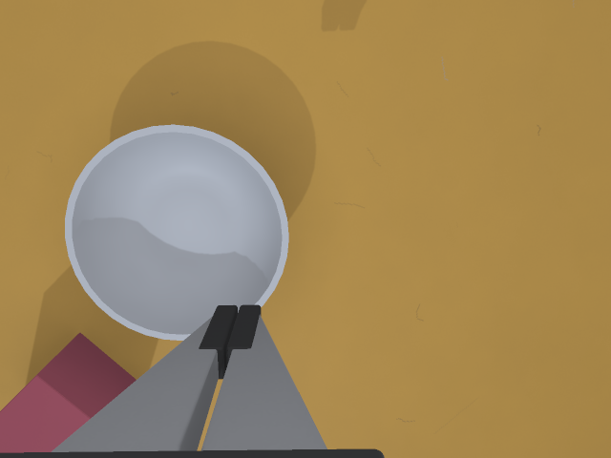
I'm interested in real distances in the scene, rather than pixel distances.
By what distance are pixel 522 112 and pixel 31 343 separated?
0.899ft

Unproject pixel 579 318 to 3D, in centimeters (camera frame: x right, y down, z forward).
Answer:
(14.9, 4.8, 25.1)

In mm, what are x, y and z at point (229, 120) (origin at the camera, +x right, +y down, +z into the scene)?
(-36, -52, 221)

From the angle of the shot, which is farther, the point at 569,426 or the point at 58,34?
the point at 569,426

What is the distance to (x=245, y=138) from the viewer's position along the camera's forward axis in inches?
8.80

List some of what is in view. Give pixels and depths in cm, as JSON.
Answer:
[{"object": "block", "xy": [61, 398], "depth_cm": 19.9}, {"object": "bowl", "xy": [175, 229], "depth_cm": 22.7}]

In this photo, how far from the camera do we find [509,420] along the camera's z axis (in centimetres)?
26.2

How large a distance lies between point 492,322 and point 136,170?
0.20 m

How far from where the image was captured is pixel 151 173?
218mm

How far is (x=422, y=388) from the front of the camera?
0.26 metres

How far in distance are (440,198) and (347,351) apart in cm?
9.4

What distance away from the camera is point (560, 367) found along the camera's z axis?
25.7 centimetres

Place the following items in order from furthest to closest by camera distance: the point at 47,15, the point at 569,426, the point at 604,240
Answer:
the point at 569,426 > the point at 604,240 > the point at 47,15

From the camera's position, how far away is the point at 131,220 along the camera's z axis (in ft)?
0.73

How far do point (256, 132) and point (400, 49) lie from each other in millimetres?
79

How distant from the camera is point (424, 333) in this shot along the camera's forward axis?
0.25 meters

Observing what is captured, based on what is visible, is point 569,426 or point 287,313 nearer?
point 287,313

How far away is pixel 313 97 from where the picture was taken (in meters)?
0.22
